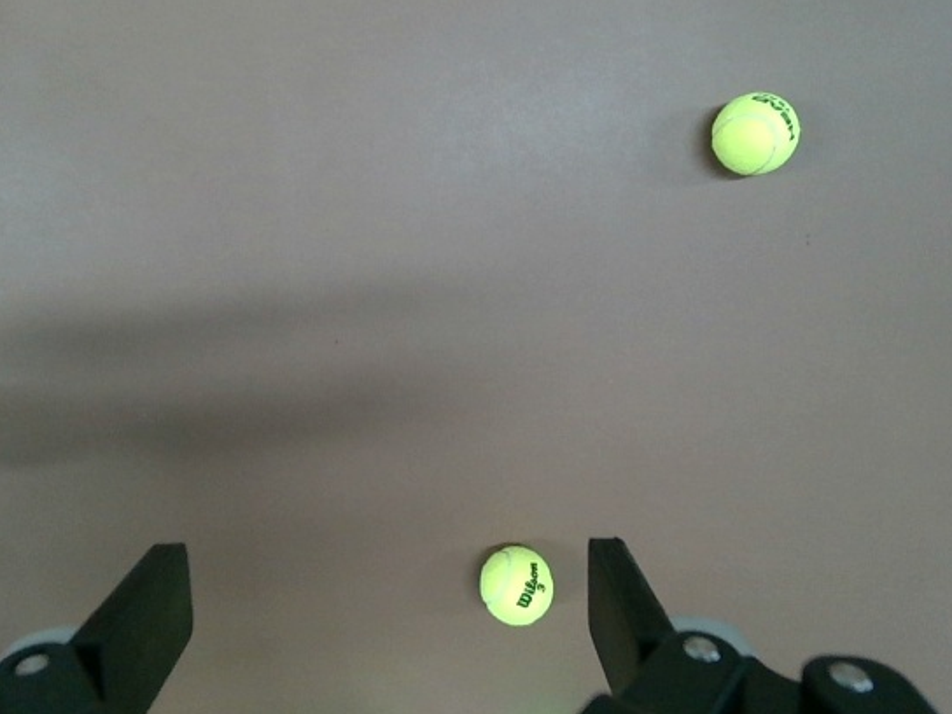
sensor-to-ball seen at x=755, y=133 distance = 54 centimetres.
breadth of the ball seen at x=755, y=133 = 7 centimetres.
